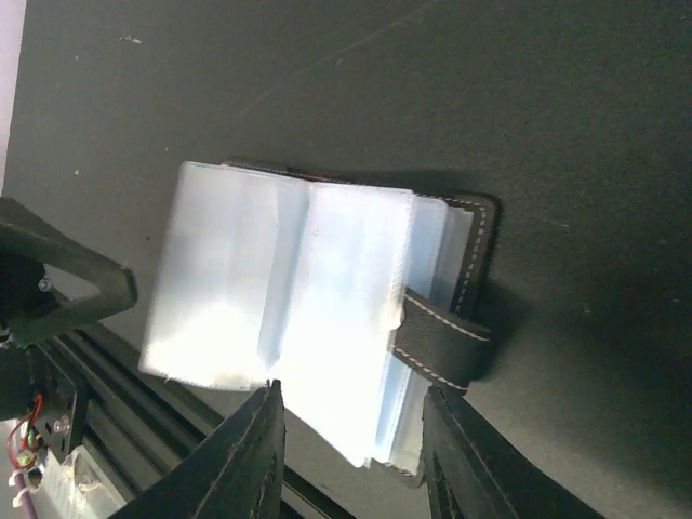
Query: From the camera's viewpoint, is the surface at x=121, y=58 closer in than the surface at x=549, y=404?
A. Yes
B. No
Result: B. No
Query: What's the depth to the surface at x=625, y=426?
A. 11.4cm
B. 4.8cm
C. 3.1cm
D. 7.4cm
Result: A. 11.4cm
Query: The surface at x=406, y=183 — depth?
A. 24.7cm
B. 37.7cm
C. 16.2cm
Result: C. 16.2cm
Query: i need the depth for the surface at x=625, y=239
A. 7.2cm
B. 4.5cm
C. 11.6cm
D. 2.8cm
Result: C. 11.6cm
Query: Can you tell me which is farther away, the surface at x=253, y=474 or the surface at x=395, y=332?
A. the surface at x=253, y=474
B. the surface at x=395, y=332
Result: B. the surface at x=395, y=332
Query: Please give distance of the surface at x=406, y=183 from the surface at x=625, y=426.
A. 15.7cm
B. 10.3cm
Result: B. 10.3cm
